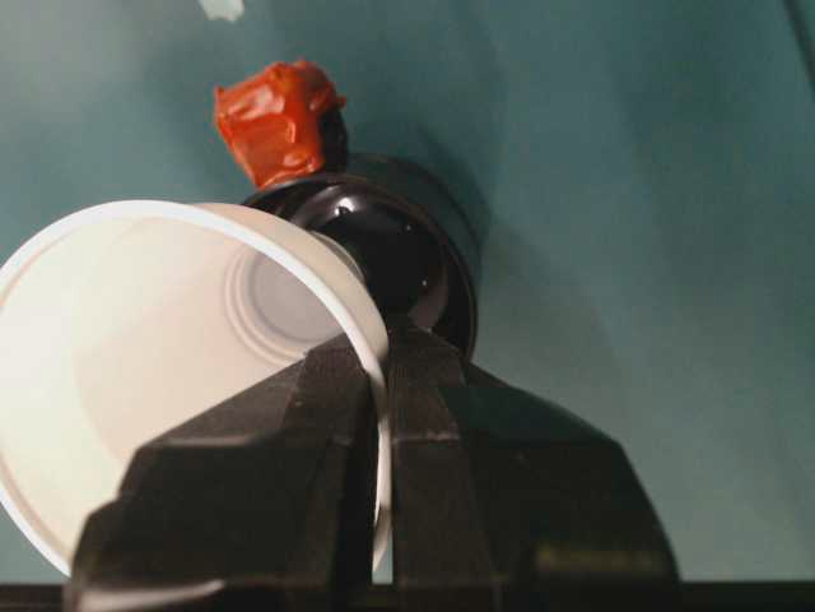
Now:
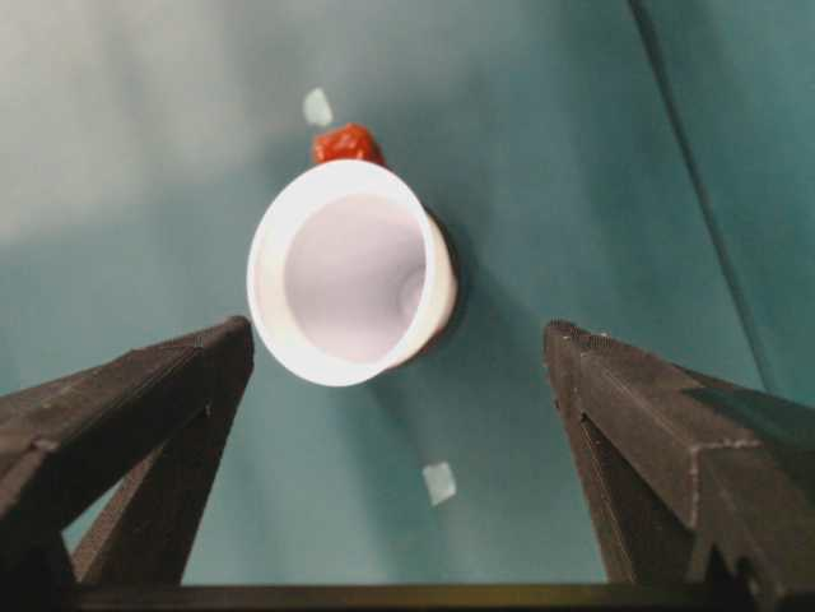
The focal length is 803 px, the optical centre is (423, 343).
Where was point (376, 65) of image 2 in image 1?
out of view
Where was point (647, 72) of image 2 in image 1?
out of view
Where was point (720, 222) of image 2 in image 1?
out of view
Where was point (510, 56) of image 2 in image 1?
out of view
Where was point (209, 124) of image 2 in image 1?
[49, 24]
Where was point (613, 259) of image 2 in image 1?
[689, 194]
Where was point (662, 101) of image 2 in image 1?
out of view
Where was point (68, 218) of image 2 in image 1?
out of view
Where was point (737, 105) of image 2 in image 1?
out of view
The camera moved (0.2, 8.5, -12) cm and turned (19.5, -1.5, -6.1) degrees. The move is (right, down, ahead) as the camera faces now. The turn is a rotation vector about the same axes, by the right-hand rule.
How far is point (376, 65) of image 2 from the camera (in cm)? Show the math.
Same point in image 1: out of view, so can't triangulate
Depth ≈ 37.7 cm
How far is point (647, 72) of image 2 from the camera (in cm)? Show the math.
Same point in image 1: out of view, so can't triangulate
Depth ≈ 36.0 cm
